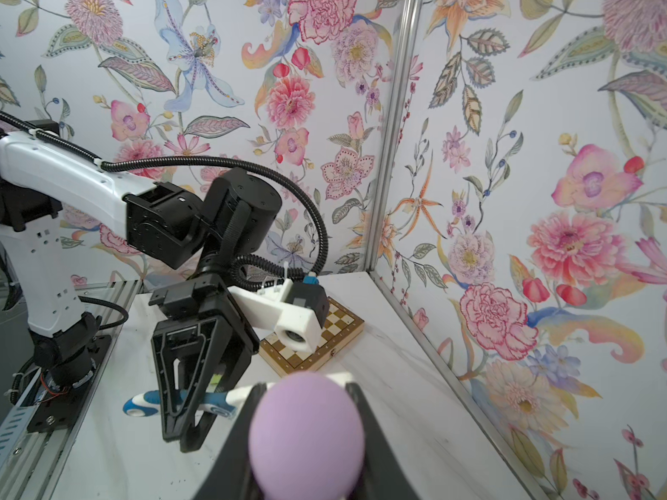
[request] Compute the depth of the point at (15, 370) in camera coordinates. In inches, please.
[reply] 19 in
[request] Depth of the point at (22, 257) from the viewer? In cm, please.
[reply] 34 cm
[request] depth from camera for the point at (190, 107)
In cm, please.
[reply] 65 cm
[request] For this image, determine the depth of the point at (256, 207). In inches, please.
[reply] 10 in
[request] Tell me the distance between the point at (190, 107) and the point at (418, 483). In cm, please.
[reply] 84 cm
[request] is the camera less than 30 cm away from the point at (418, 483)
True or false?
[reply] false
